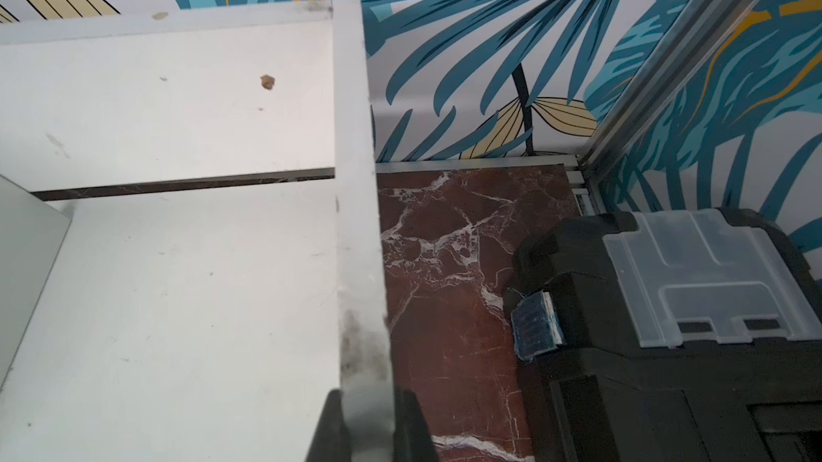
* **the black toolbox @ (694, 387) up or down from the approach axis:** down
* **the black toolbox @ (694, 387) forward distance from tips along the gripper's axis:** 0.096 meters
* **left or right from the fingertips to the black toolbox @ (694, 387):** right
